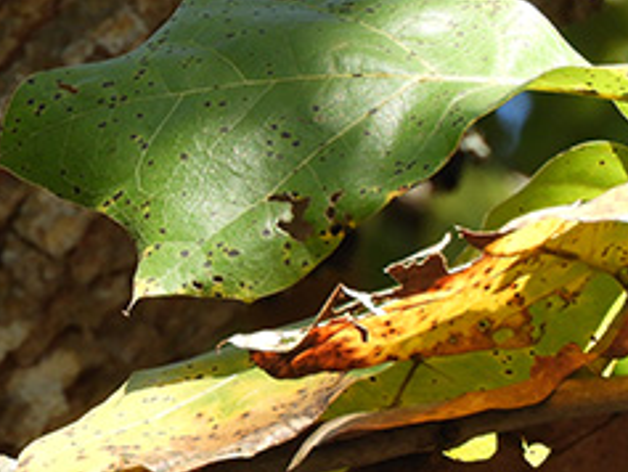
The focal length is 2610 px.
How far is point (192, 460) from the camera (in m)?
0.301
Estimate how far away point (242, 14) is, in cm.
34.4
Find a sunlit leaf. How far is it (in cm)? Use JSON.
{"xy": [393, 351], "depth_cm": 30.2}
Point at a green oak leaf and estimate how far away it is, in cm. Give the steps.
Position in the image: (271, 123)
Edges: (11, 171), (557, 38)
Span in pixels = √((557 − 11)² + (171 − 38)²) = 562 px
Real span ≈ 7.1 cm
Depth = focal length × real span ÷ span in pixels = 2610 × 7.1 ÷ 562 = 33.0 cm
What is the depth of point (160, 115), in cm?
33.4
